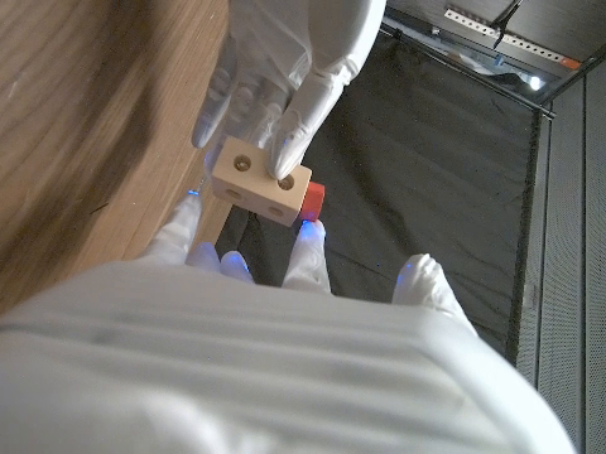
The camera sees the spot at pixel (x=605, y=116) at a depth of 165 centimetres.
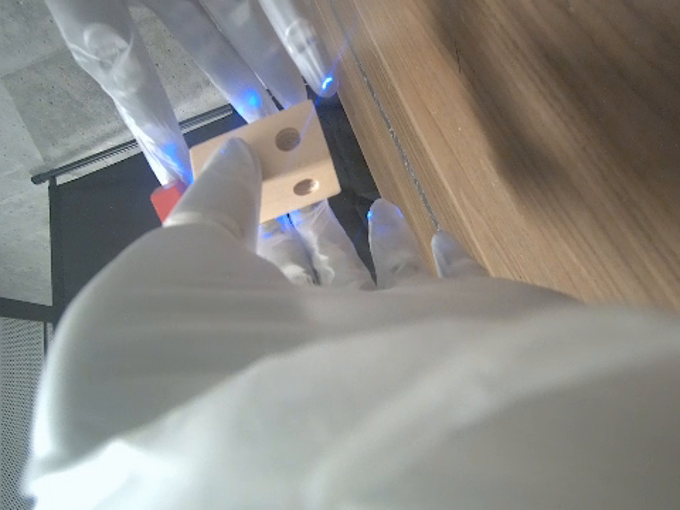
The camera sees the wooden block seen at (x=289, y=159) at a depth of 14 centimetres.
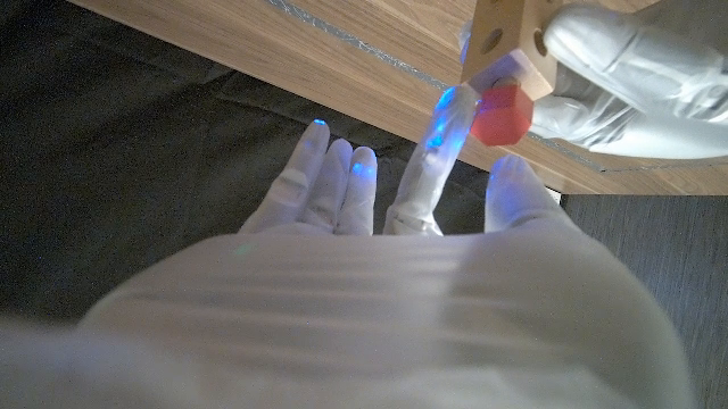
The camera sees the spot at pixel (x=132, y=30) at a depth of 44 centimetres.
